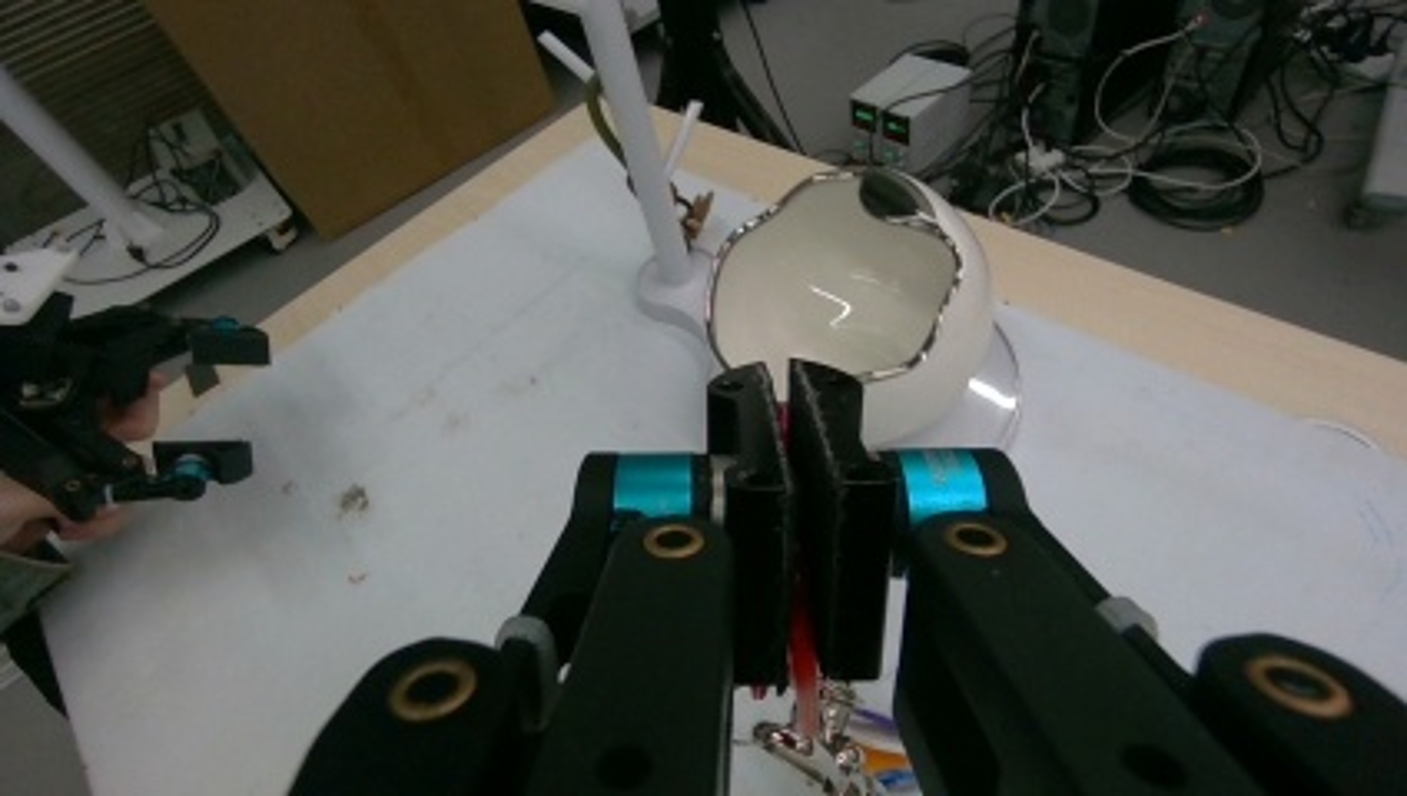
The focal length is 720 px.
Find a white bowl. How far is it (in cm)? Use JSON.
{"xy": [851, 290], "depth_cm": 38.4}
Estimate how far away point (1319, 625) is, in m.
0.282
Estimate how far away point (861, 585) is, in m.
0.081
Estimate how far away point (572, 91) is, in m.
2.131
